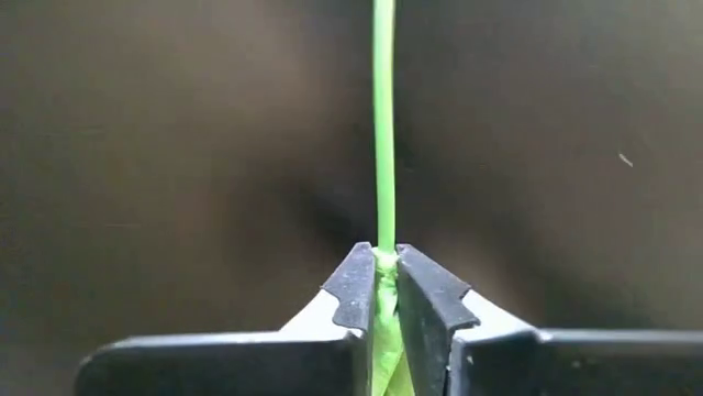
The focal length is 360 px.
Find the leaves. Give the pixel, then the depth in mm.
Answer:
(383, 341), 97 mm

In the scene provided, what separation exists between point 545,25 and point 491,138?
0.035m

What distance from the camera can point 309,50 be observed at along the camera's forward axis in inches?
4.14

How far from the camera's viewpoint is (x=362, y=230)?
0.115 m

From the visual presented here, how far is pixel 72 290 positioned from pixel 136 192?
0.043 metres

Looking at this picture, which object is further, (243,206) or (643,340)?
(243,206)

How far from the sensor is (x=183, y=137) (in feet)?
0.362

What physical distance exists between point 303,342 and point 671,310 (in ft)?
0.456

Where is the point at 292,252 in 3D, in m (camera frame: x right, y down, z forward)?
(-0.021, 0.018, 0.116)

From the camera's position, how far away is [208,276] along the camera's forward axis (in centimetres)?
11.8

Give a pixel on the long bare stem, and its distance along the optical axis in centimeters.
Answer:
(382, 98), 10.1 centimeters

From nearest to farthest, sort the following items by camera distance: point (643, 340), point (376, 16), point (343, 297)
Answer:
point (643, 340)
point (343, 297)
point (376, 16)

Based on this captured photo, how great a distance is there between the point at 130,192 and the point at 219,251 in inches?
1.33

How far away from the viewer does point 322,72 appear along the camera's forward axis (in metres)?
0.106

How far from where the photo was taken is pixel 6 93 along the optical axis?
4.29 inches

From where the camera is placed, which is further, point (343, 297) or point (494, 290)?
point (494, 290)

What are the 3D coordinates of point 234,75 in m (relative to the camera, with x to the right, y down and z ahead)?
(-0.037, -0.037, 0.107)

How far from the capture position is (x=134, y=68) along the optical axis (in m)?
0.107

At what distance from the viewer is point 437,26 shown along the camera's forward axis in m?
0.103
